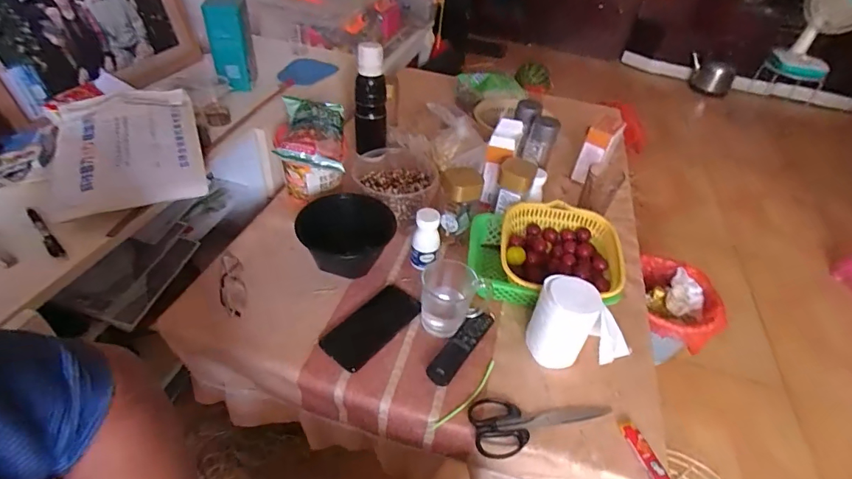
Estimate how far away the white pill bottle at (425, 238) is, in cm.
74.7
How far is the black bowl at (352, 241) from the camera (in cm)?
75.5
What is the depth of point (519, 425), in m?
0.586
